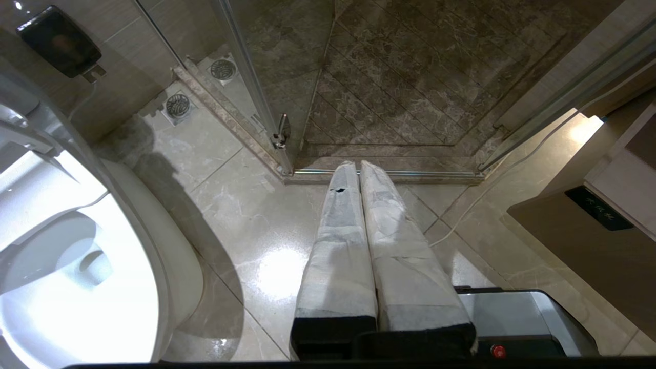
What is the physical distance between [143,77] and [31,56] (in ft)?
1.039

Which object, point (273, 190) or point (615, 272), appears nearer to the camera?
point (615, 272)

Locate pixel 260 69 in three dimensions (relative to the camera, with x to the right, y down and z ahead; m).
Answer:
(-0.108, -0.190, 0.531)

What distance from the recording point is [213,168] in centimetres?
109.6

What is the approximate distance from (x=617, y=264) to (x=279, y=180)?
34.00 inches

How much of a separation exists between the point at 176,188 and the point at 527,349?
1.047 metres

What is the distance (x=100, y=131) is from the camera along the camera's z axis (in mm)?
1098

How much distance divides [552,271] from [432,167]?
46.9 centimetres

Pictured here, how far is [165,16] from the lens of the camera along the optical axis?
0.975m

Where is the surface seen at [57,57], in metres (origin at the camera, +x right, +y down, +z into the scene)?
(-0.641, -0.311, 0.783)

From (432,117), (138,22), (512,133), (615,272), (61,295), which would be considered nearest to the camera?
(615,272)

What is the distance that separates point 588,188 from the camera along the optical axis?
0.564 m

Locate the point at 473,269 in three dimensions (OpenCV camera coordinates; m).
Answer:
(0.434, 0.240, 0.996)

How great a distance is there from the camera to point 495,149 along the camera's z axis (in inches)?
40.99

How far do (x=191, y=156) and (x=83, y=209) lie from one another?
0.495 m

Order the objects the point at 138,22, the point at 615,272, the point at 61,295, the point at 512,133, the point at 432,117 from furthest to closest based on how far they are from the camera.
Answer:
the point at 432,117
the point at 512,133
the point at 138,22
the point at 61,295
the point at 615,272

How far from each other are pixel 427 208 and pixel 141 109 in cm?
102.7

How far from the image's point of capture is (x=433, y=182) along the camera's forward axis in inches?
41.83

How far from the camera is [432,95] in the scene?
1.133 metres

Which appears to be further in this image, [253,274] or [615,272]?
[253,274]

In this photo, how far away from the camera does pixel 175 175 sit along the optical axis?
109.1 centimetres

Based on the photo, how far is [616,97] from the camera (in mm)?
781

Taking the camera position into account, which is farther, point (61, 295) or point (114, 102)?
point (114, 102)
